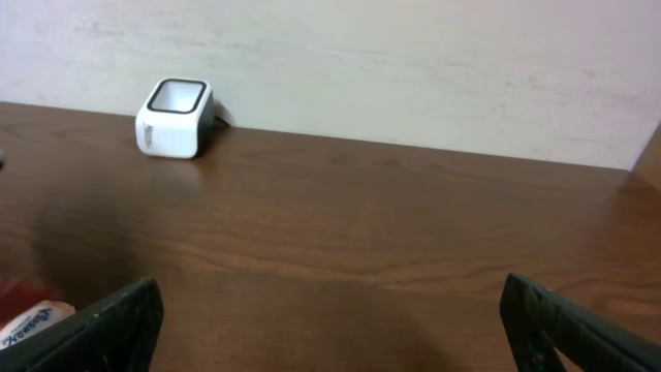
Do you know how wide the white scanner at column 174, row 116 is?
Looks like 104 millimeters.

Give me the range from the camera to the white scanner at column 174, row 116.
Maybe 459 millimeters.

